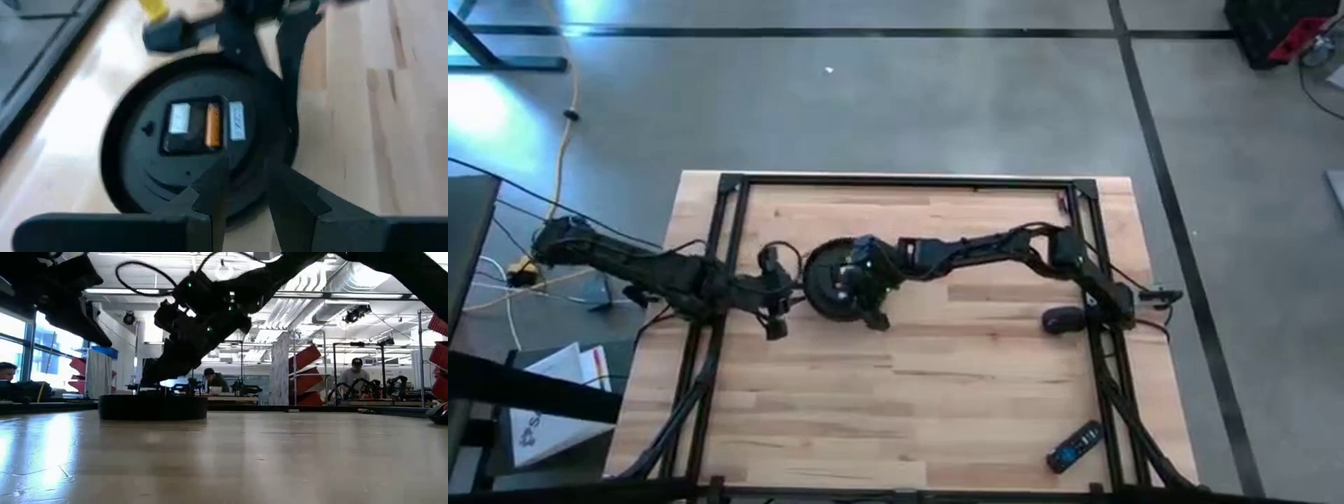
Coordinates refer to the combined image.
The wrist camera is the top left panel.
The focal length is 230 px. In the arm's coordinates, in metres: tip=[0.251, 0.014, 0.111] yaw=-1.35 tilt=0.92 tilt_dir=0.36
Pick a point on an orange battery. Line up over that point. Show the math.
Orange battery: at (213, 126)
Spot straight below the gripper: (259, 210)
Offset right in the picture: about -0.037 m
Offset up in the picture: about 0.075 m
Picture right, in the arm's axes = (cos(yaw), sin(yaw)) = (cos(-1.35), sin(-1.35)) = (0.219, -0.976)
Picture up, in the arm's axes = (-sin(yaw), cos(yaw)) = (0.976, 0.219)
Move = offset right * picture right + offset up * picture up = -0.037 * (0.219, -0.976) + 0.075 * (0.976, 0.219) = (0.065, 0.053) m
Goal = tip + move = (0.251, 0.014) + (0.065, 0.053) = (0.316, 0.067) m
Length of the move = sqrt(0.065^2 + 0.053^2) = 0.084 m
Already lined up (within 0.02 m)? 0.084 >= 0.02, so no
